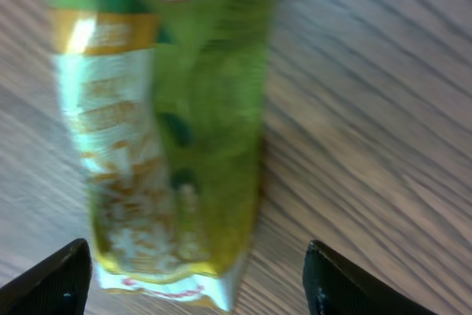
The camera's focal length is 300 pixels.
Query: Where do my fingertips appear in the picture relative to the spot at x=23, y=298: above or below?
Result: above
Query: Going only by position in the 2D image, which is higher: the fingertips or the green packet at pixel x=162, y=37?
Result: the green packet at pixel x=162, y=37
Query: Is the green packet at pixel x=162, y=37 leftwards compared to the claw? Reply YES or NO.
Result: YES
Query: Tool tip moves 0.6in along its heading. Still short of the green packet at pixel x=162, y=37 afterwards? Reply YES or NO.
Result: YES
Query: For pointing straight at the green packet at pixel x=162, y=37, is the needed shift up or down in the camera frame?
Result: up
